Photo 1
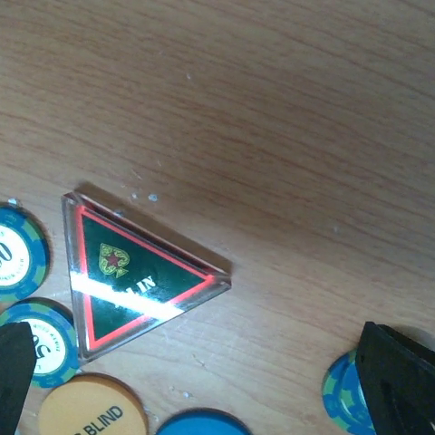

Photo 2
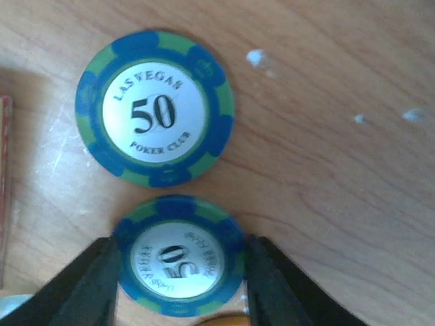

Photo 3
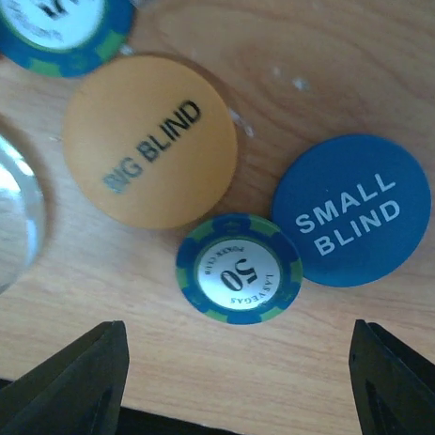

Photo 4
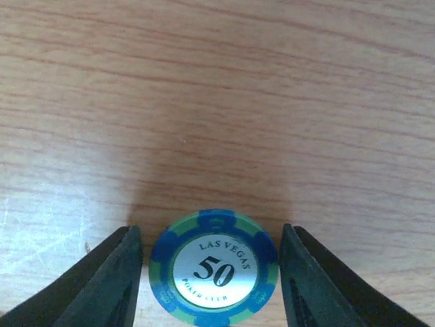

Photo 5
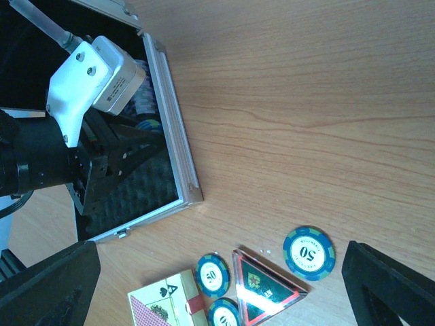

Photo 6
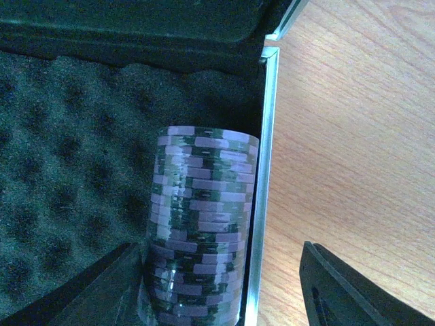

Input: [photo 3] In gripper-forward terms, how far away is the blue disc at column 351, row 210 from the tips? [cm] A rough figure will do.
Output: 3 cm
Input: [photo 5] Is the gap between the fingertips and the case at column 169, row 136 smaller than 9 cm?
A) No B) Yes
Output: A) No
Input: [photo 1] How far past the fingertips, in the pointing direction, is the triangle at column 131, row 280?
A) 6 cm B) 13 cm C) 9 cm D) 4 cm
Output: D) 4 cm
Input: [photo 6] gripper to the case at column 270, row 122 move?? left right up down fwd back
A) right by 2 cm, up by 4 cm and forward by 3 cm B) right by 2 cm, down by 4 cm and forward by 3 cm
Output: A) right by 2 cm, up by 4 cm and forward by 3 cm
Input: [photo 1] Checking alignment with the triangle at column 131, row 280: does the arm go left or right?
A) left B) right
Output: A) left
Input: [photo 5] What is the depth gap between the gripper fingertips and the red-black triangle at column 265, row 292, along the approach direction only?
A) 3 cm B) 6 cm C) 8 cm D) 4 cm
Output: C) 8 cm
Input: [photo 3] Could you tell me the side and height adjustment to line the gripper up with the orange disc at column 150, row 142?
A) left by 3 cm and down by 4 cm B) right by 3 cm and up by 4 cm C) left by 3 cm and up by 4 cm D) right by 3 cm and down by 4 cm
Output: C) left by 3 cm and up by 4 cm
